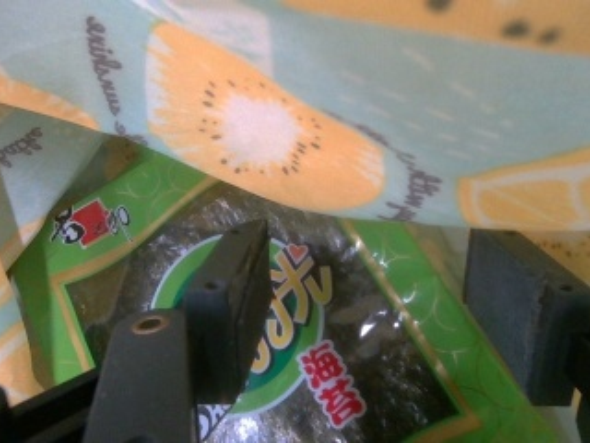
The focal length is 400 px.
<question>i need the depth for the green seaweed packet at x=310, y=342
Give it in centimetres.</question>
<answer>11.1 cm</answer>
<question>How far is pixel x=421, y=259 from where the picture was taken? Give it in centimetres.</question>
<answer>11.0 cm</answer>
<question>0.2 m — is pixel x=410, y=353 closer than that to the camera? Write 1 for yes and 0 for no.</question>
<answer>1</answer>
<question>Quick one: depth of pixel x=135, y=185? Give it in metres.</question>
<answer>0.134 m</answer>
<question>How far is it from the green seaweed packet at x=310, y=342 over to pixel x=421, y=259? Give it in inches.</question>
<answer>1.5 in</answer>
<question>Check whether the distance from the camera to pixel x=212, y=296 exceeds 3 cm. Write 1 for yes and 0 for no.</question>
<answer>1</answer>
